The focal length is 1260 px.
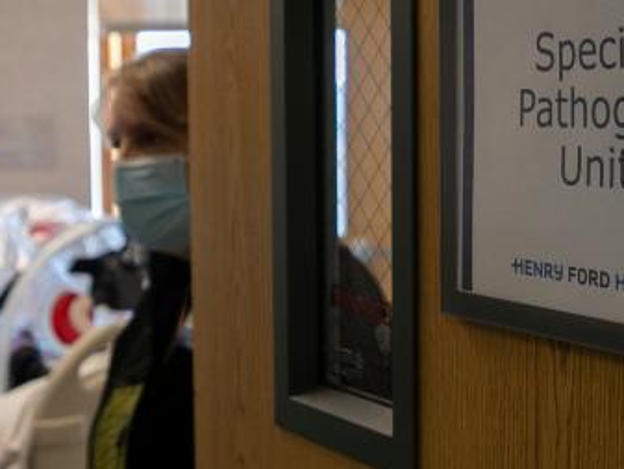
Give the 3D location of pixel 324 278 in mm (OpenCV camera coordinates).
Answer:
(11, 36, 1032)

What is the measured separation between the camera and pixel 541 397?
2.50 feet

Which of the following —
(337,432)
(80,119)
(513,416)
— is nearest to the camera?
(513,416)

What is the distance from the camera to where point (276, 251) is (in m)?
1.03

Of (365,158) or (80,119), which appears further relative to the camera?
(80,119)

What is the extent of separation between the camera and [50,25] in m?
5.58

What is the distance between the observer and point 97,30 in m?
5.70

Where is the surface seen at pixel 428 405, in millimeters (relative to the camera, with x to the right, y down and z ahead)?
(80, 117, 864)

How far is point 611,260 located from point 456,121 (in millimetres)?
157

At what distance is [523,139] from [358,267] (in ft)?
0.97

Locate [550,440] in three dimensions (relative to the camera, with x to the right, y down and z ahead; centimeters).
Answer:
(14, 12, 76)

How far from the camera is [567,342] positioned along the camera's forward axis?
2.39 feet

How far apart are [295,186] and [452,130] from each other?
0.23 metres

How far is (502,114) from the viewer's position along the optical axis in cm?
76

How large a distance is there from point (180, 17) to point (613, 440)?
509 cm

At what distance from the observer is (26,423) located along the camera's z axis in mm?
2643

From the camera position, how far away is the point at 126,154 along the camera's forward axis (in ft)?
6.80

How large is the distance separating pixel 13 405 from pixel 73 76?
10.2 ft

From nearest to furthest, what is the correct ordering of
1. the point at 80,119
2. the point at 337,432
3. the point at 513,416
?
the point at 513,416 → the point at 337,432 → the point at 80,119

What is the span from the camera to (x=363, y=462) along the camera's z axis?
93cm

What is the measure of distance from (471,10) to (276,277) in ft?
1.09

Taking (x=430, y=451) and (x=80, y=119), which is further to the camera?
(x=80, y=119)

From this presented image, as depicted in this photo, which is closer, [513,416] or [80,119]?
[513,416]
